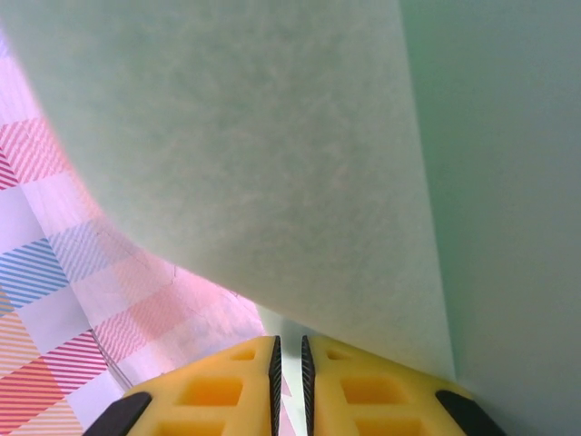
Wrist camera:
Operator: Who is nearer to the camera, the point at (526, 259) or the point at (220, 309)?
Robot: point at (526, 259)
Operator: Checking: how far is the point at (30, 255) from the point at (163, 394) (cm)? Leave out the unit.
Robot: 60.5
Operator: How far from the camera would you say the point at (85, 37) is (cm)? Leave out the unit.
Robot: 6.0
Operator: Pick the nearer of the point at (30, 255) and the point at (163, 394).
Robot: point at (163, 394)
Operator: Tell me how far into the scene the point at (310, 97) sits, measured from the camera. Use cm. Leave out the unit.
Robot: 5.7
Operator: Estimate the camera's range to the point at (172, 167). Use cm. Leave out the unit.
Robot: 7.0
